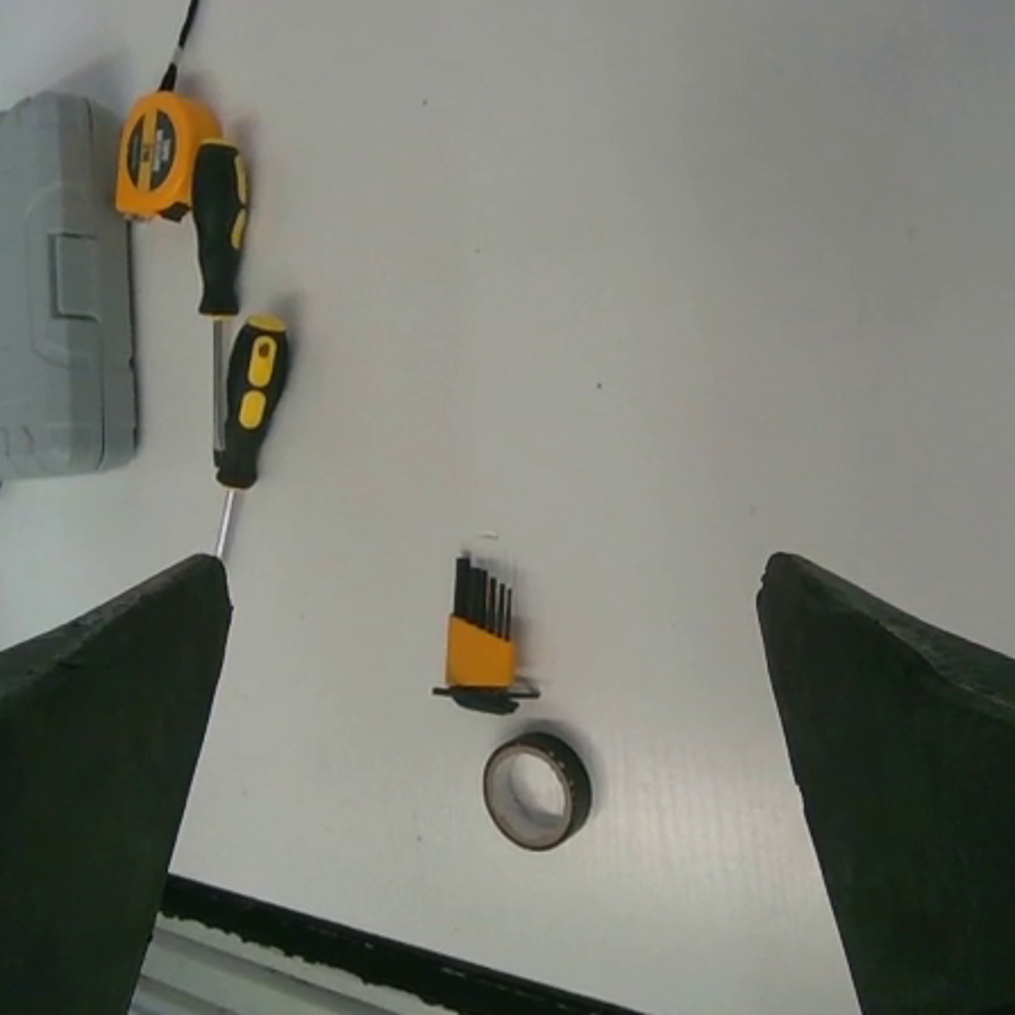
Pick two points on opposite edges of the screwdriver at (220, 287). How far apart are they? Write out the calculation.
True span ≈ 14.6 cm
Edge pixels: (220, 139), (220, 450)
Span in pixels = 450 - 139 = 311 px
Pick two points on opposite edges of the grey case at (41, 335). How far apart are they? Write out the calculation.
True span ≈ 19.3 cm
Edge pixels: (31, 99), (47, 475)
Span in pixels = sqrt((47 - 31)^2 + (475 - 99)^2) = 376 px
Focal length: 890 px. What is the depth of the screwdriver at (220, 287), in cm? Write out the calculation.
Depth = focal length * true span / span in pixels = 890 * 14.6 / 311 = 41.8 cm
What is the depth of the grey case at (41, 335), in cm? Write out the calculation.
Depth = focal length * true span / span in pixels = 890 * 19.3 / 376 = 45.7 cm
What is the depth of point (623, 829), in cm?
32.5
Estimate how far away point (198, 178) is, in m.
0.415
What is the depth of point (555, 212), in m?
0.336
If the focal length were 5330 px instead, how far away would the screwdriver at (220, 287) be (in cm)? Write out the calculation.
Depth = focal length * true span / span in pixels = 5330 * 14.6 / 311 = 250.2 cm
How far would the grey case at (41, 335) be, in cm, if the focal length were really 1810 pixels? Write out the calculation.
Depth = focal length * true span / span in pixels = 1810 * 19.3 / 376 = 92.9 cm
